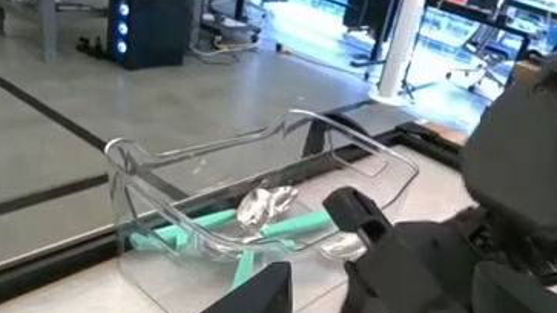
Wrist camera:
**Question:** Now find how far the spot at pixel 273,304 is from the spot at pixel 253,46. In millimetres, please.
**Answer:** about 4560 mm

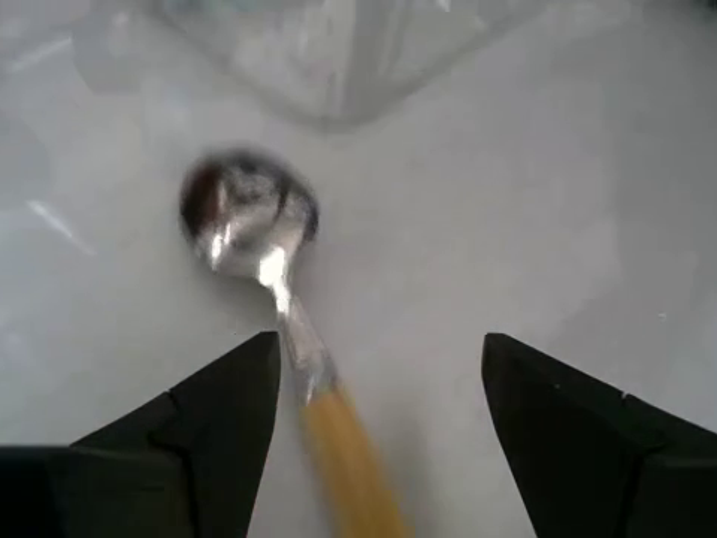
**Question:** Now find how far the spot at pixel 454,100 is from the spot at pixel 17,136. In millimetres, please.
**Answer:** about 178 mm

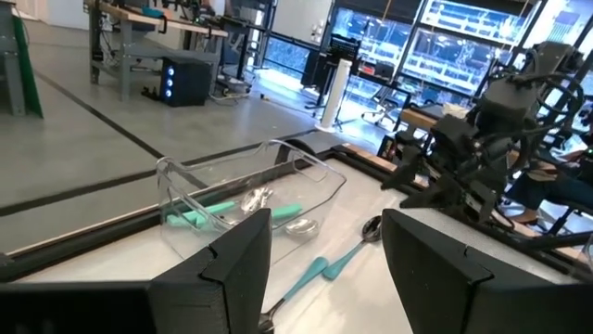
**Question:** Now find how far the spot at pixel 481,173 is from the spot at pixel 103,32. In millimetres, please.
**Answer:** about 3980 mm

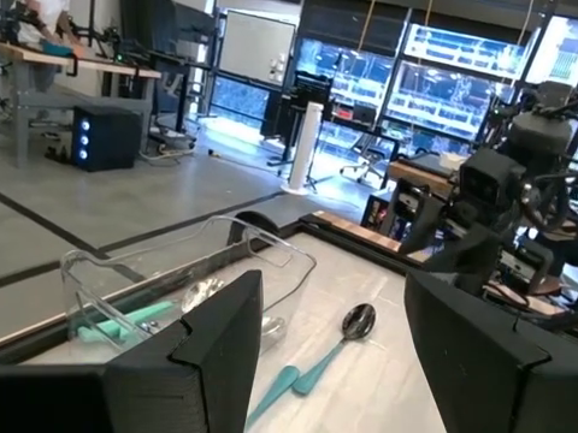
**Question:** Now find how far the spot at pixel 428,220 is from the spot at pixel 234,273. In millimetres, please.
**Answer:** about 309 mm

